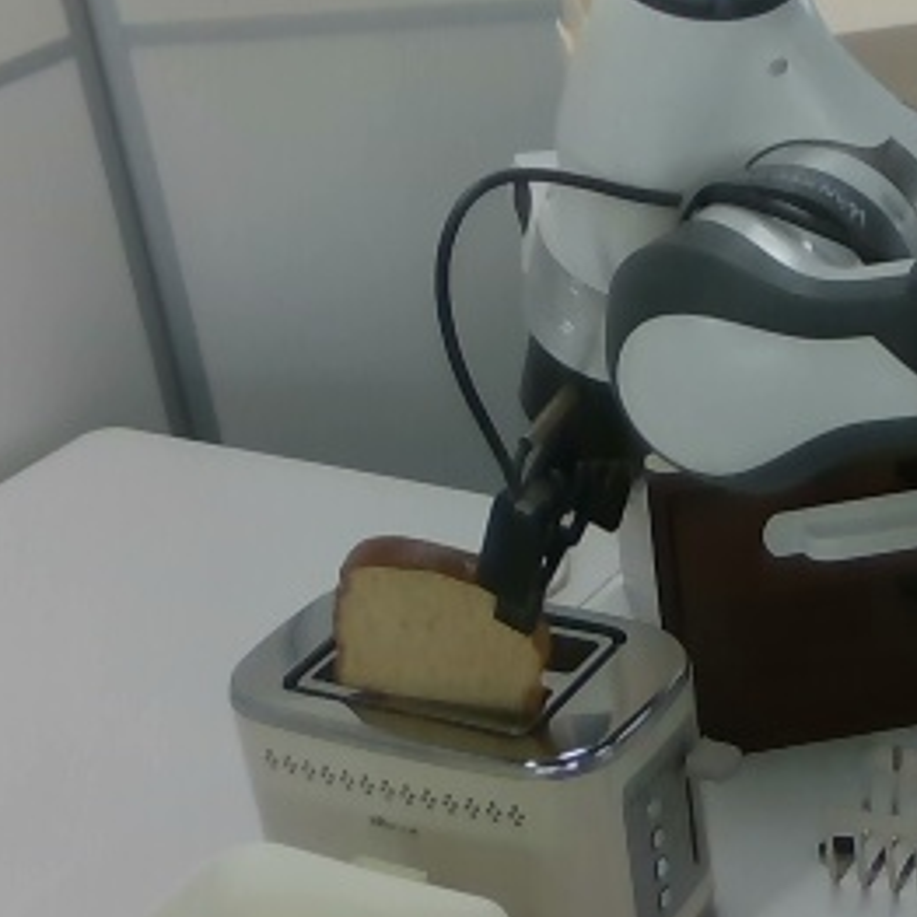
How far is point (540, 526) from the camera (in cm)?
95.0
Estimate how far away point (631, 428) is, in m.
0.942
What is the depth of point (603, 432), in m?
0.943
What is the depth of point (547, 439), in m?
0.957
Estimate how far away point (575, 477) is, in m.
0.966
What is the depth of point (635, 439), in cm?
95.0
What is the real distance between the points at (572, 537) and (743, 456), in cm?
23.4
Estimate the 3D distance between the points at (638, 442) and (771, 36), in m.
0.216
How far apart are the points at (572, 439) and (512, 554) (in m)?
0.061
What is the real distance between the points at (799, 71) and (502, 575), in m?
0.291
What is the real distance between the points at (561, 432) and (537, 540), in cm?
5.0
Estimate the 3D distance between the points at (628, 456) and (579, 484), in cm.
3.0
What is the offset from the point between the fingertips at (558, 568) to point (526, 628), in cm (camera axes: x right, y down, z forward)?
-1.3, 3.1, -3.2
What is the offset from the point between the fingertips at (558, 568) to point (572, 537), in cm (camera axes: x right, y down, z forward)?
1.2, -1.0, -7.7
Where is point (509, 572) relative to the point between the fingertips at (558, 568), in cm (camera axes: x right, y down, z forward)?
-1.7, 0.6, -8.1
